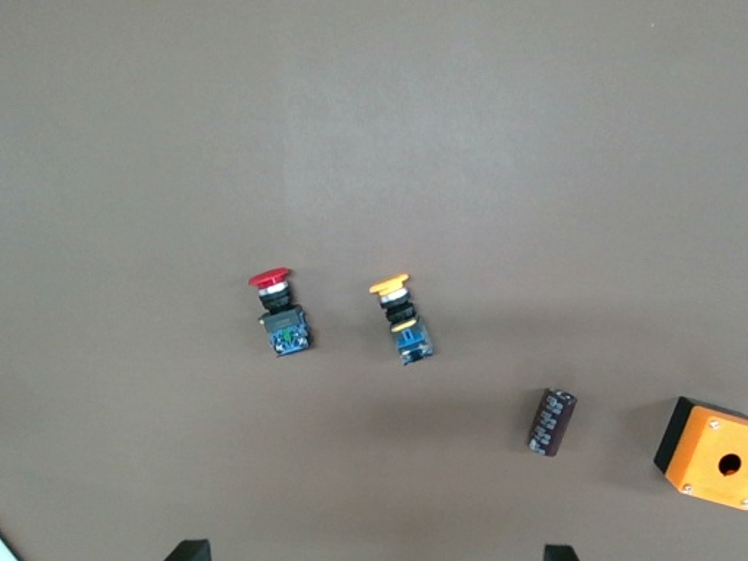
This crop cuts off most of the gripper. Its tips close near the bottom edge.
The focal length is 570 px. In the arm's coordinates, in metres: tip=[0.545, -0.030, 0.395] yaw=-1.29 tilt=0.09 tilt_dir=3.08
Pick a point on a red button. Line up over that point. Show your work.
Red button: at (275, 276)
Spot straight below the gripper: (415, 339)
Error right in the image ≈ -0.128 m
Error up in the image ≈ 0.060 m
Image right, in the arm's axes = (cos(yaw), sin(yaw)) = (cos(-1.29), sin(-1.29)) = (0.277, -0.961)
Image up, in the arm's axes = (-sin(yaw), cos(yaw)) = (0.961, 0.277)
Move = error right × image right + error up × image up = -0.128 × (0.277, -0.961) + 0.060 × (0.961, 0.277) = (0.022, 0.140) m
Goal = tip + move = (0.545, -0.030) + (0.022, 0.140) = (0.567, 0.110) m
Distance to move = √(0.022² + 0.140²) = 0.142 m
Lined up before the move (within 0.02 m)? 0.142 ≥ 0.02, so no
